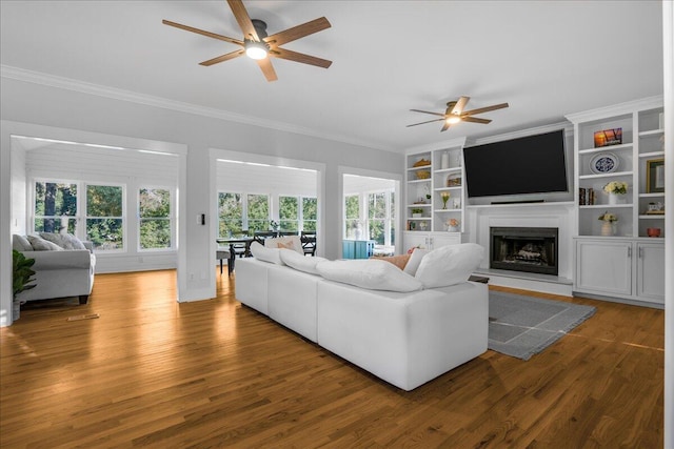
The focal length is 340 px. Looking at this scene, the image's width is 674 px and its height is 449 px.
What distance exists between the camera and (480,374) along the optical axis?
248 centimetres

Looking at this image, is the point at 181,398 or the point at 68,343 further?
the point at 68,343

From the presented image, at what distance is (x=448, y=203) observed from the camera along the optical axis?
7047 millimetres

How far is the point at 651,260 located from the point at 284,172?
7965 millimetres

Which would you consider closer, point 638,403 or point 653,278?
point 638,403

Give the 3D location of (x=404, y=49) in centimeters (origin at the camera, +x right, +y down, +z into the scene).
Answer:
(63, -161, 317)

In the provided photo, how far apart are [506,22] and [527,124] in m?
3.29

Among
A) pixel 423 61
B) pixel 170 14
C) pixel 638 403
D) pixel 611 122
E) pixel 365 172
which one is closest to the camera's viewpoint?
pixel 638 403

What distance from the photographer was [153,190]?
7965mm

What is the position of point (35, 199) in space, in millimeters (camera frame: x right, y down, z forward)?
(-5825, -488, 6629)

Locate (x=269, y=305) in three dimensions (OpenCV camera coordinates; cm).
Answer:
(-72, 87, 366)

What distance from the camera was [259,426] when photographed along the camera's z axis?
187cm

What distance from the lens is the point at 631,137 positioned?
4852 mm

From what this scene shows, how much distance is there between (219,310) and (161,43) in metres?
2.92

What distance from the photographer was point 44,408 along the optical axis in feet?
6.69

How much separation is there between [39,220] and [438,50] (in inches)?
306

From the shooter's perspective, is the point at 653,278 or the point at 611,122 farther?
the point at 611,122

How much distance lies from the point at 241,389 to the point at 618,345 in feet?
10.6

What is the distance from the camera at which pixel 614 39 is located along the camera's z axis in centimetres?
294

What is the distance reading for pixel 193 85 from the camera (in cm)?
402

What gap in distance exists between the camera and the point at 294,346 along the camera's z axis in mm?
3010

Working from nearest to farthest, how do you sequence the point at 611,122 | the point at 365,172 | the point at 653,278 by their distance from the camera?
1. the point at 653,278
2. the point at 611,122
3. the point at 365,172

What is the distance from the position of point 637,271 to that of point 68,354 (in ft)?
20.6
